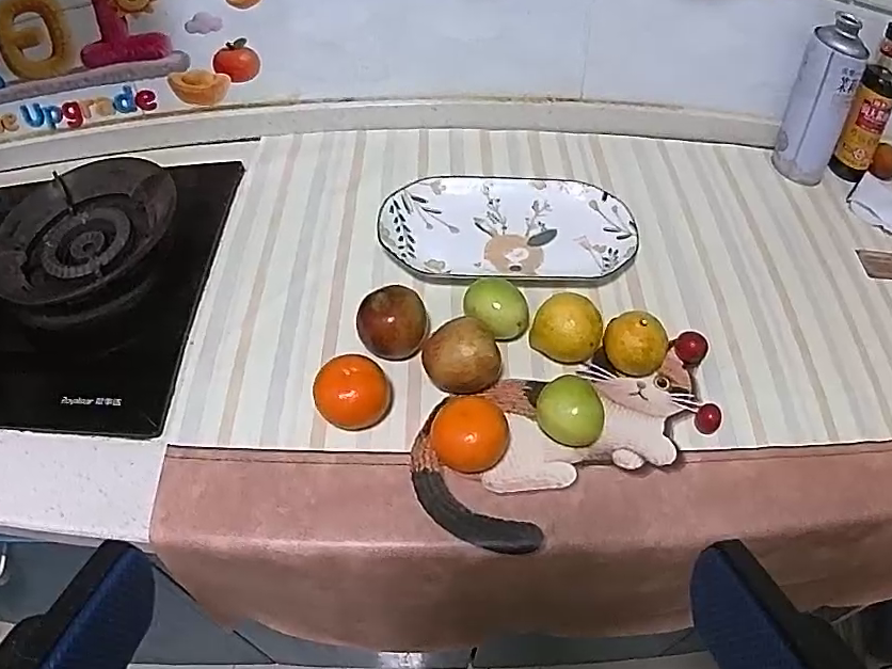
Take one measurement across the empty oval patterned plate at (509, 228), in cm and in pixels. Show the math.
Actual span ≈ 28.9 cm
Edge pixels: (374, 227), (640, 231)
Apparent span = √((640 - 374)² + (231 - 227)²) = 266 px
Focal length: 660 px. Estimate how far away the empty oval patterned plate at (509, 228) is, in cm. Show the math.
Depth = focal length · actual span / apparent span = 660 · 28.9 / 266 = 71.7 cm
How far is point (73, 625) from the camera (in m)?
0.08
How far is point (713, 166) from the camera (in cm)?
79.7
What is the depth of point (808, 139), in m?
0.73
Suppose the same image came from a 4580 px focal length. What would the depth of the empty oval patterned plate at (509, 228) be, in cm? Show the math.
Depth = focal length · actual span / apparent span = 4580 · 28.9 / 266 = 497.6 cm
